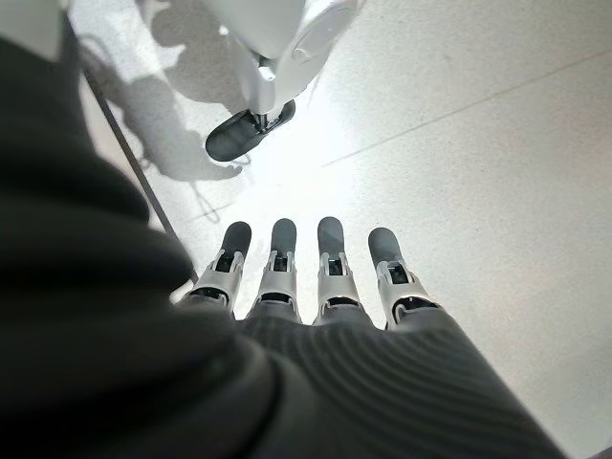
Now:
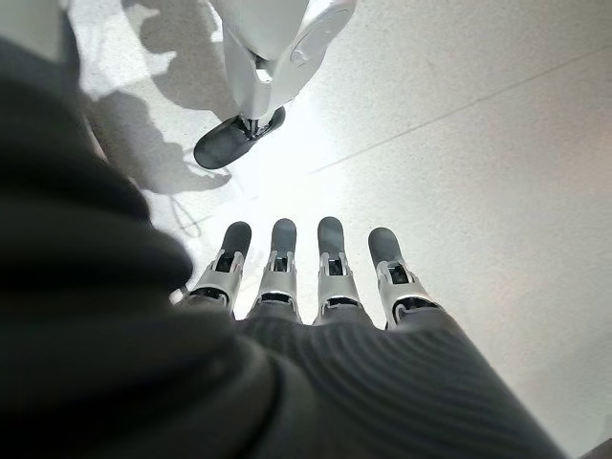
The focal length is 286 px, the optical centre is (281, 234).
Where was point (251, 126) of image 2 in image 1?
[261, 120]
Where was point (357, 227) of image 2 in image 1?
[364, 222]
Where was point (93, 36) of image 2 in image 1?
[109, 29]
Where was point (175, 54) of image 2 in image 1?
[186, 47]
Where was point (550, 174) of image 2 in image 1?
[569, 172]
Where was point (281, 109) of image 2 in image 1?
[291, 103]
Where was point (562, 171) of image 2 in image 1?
[582, 169]
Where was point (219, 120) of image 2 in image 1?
[230, 114]
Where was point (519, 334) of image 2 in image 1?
[529, 333]
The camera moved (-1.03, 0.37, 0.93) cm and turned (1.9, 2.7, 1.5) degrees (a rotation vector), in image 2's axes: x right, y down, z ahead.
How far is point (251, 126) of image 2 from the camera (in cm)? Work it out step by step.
In image 1: (261, 120)
Lens distortion: small
With the camera's turn undone = (261, 120) rotated by (-1.9, -2.7, -1.5) degrees = (245, 131)
Parallax in x = 245 - 251 = -6 px, too small to triangulate
Estimated depth ≈ 44.7 cm
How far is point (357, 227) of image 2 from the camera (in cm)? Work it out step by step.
In image 1: (364, 222)
Lens distortion: small
With the camera's turn undone = (364, 222) rotated by (-1.9, -2.7, -1.5) degrees = (349, 230)
Parallax in x = 349 - 357 = -8 px, too small to triangulate
Estimated depth ≈ 57.9 cm
